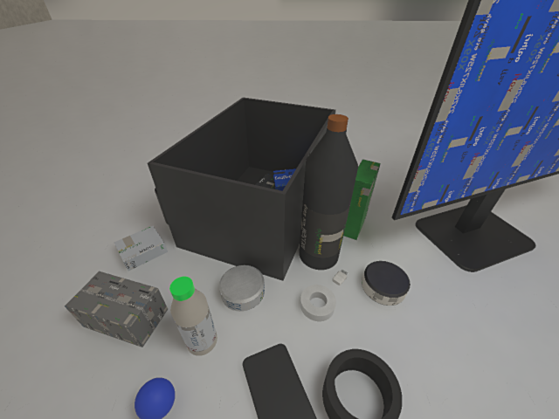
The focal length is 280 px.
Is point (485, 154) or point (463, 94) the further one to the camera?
point (485, 154)

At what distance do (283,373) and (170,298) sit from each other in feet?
0.83

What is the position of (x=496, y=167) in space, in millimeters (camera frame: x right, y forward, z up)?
(400, 510, 78)

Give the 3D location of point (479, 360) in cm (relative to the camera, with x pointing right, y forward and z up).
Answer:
(32.2, 44.6, -24.4)

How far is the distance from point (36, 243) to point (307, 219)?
629mm

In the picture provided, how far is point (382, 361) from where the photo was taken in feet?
1.31

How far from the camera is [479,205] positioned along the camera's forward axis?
60.1 centimetres

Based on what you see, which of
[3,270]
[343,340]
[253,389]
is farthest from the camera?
[3,270]

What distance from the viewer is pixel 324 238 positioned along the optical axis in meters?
0.52

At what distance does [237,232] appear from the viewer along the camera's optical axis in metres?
0.52

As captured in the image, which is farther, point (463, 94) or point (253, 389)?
point (253, 389)

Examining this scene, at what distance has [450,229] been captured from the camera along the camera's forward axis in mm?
666

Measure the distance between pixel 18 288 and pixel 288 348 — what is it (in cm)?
54.3

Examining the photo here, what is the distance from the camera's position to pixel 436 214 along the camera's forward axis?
27.86 inches

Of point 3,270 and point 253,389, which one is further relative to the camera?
point 3,270

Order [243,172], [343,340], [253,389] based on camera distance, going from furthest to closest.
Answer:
[243,172]
[343,340]
[253,389]

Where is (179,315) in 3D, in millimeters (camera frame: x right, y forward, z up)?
(-137, 377, -145)

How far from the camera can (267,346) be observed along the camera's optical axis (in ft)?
1.52

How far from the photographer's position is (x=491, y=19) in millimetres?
316

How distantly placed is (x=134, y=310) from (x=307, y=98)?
128.0 cm

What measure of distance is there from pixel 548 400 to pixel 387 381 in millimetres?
248

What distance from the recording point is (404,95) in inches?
57.35

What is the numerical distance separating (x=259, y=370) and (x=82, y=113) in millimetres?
1379
